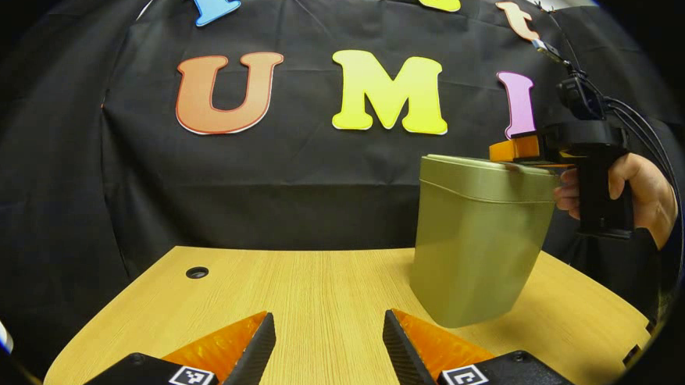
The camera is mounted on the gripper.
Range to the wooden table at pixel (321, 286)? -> approx. 44.5 cm
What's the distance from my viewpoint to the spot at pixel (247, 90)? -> approx. 54.9 cm
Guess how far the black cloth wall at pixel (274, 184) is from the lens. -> approx. 59.3 cm
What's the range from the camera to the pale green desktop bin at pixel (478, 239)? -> approx. 27.7 cm
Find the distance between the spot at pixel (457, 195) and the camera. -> approx. 29.3 cm
